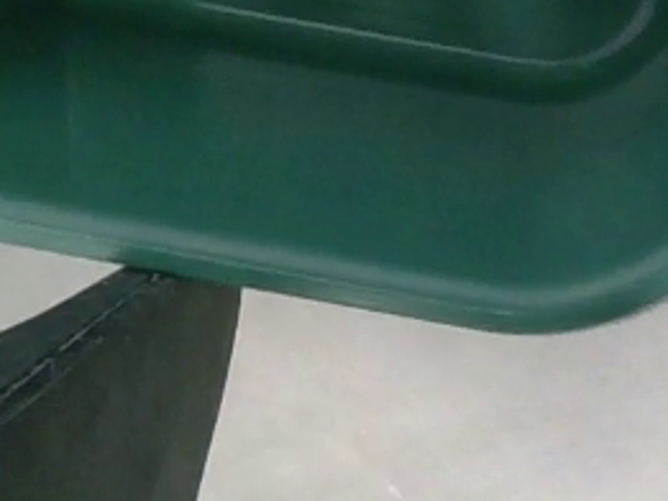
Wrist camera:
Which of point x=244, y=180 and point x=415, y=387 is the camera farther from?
point x=415, y=387
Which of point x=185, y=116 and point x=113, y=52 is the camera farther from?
point x=113, y=52
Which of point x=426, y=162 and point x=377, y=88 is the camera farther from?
point x=377, y=88
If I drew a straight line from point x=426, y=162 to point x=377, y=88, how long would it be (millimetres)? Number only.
39
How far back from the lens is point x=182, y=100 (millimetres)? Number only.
165
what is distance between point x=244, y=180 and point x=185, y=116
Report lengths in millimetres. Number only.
27
